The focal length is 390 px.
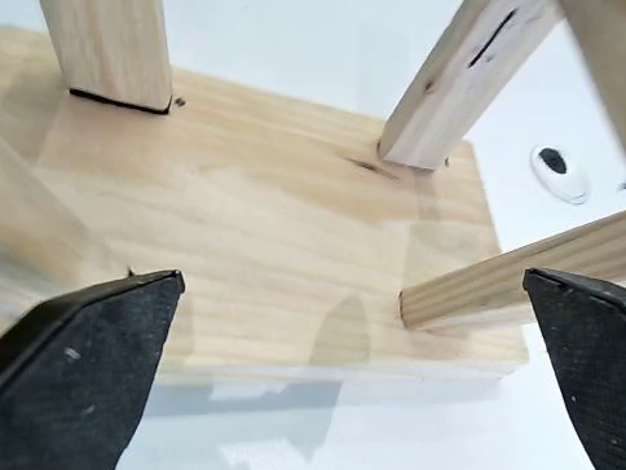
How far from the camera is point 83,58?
176 millimetres

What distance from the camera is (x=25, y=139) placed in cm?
16.9

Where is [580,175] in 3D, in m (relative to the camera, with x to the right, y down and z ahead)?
(0.204, -0.046, 0.287)

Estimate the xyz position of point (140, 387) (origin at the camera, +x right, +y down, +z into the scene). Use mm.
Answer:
(-36, 32, 85)

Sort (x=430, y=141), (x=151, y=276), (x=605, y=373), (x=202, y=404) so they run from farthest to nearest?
(x=430, y=141) → (x=202, y=404) → (x=151, y=276) → (x=605, y=373)

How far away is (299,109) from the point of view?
0.723 feet

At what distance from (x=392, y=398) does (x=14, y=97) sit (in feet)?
0.675

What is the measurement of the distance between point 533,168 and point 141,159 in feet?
0.819

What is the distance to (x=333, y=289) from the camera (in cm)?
17.6

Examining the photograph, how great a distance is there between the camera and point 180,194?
0.176 m

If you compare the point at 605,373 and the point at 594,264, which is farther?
the point at 594,264

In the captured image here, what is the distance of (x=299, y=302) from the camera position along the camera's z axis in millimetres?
169

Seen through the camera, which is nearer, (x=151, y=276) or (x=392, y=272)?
(x=151, y=276)

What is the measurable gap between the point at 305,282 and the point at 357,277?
0.084 feet

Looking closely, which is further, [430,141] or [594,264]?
[430,141]

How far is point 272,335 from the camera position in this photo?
0.160m

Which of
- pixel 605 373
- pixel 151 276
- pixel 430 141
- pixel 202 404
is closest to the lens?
pixel 605 373

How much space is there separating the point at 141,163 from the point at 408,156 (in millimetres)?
136

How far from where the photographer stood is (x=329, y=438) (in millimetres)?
161

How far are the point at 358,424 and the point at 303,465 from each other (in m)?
0.028

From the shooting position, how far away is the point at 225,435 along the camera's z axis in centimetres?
15.2

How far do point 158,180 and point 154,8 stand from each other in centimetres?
6.5

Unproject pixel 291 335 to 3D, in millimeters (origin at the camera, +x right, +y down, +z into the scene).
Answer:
(-9, 42, 162)
